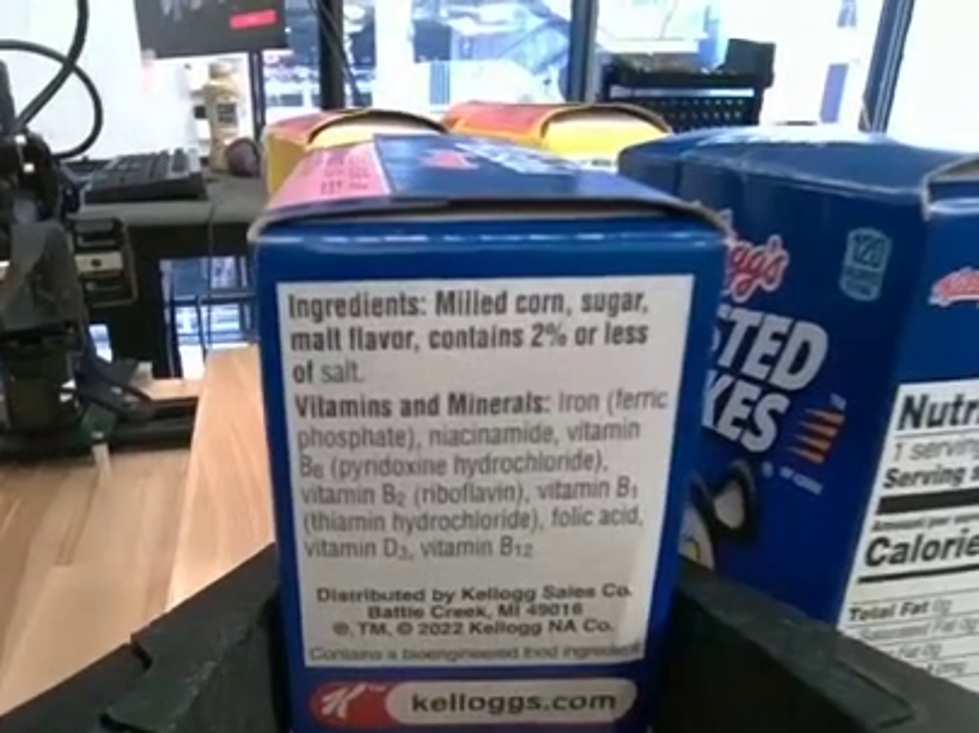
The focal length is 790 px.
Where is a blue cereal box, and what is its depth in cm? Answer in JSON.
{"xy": [491, 279], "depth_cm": 6.7}
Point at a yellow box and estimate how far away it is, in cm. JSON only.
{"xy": [583, 131], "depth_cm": 20.0}
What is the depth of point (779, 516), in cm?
10.5
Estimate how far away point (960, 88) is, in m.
3.68
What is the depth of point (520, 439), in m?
0.07
